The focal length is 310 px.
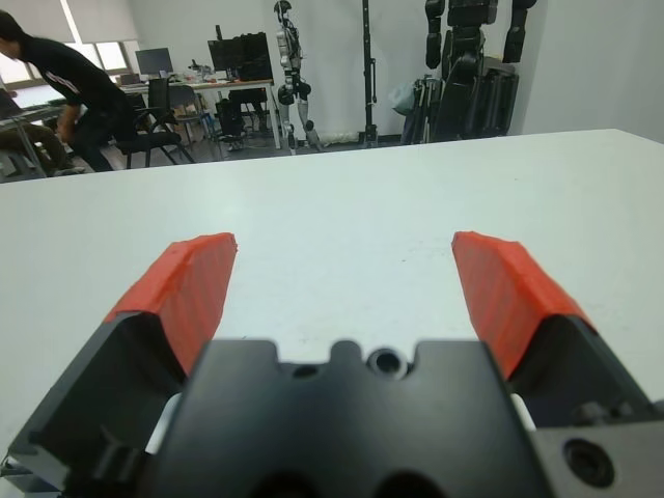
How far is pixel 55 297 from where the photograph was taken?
0.282 meters

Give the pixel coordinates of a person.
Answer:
(62, 88)

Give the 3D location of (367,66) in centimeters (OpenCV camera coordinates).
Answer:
(23.1, -179.4, 274.9)

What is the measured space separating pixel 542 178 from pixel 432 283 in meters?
0.299

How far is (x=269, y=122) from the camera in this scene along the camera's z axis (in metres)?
3.743

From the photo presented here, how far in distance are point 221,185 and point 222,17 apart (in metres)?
4.149

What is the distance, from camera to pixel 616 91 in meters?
1.885

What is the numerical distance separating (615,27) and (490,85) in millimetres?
950

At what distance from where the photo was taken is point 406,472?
0.042 meters

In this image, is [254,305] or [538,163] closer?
[254,305]

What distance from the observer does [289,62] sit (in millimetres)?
2806

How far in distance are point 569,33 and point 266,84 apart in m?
2.652

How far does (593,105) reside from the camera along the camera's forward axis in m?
2.030

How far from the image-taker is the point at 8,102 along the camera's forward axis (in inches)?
100.43

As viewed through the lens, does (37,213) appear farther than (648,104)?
No

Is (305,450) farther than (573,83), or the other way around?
(573,83)

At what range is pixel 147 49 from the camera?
3.698 metres

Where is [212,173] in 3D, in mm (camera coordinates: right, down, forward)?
(-235, -172, 562)
